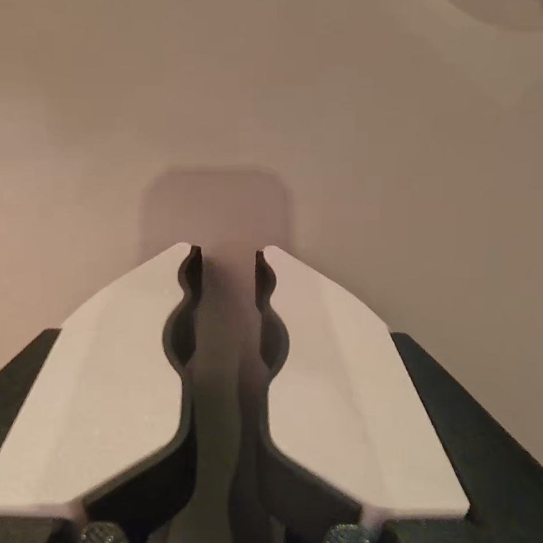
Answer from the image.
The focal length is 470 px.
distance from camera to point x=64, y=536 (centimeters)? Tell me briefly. Point x=64, y=536 has a depth from the camera of 5.8 cm.
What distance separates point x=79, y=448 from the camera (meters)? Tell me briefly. The distance from the camera to point x=79, y=448 is 0.067 m.
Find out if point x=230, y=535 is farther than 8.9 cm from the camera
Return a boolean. true
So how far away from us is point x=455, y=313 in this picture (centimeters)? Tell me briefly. From where the picture was taken, point x=455, y=313 is about 14.7 cm away.
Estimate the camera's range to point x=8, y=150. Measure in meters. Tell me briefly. Looking through the camera, point x=8, y=150 is about 0.154 m away.
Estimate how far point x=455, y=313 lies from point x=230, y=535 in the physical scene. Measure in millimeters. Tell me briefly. In the real scene, point x=230, y=535 and point x=455, y=313 are separated by 92 mm, point to point.
